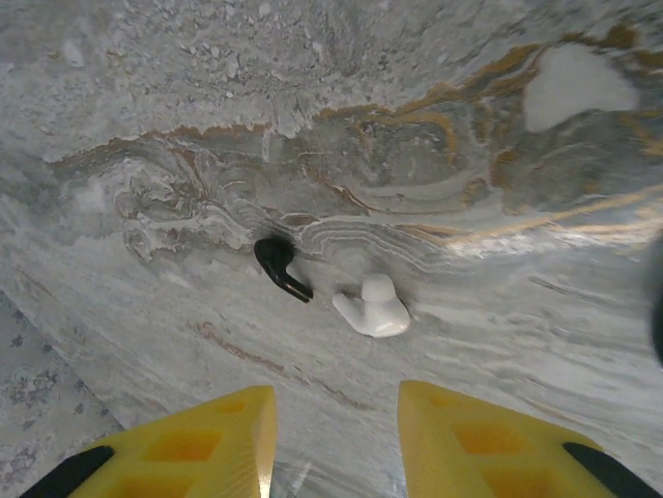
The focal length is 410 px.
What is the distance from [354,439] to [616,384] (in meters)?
0.144

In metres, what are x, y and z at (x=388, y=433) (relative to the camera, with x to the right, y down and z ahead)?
(0.028, 0.094, 0.205)

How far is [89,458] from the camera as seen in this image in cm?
6.2

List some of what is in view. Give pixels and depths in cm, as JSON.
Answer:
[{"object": "loose earbud", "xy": [373, 309], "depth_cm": 14.1}]

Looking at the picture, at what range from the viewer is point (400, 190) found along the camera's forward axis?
4.87 inches

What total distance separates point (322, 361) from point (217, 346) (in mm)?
81

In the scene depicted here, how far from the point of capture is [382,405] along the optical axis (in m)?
0.194

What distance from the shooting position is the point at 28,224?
284 mm

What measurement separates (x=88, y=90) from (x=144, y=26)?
0.052m

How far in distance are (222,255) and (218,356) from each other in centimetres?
9.2

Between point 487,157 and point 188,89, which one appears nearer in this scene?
point 487,157

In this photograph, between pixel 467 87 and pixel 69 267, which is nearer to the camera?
pixel 467 87

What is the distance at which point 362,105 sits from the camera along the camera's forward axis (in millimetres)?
114

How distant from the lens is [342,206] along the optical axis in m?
0.138

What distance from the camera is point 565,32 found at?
8.4 cm

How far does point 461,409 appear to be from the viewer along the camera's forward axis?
7.5 cm

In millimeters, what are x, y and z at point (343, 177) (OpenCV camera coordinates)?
(3, -23, 131)
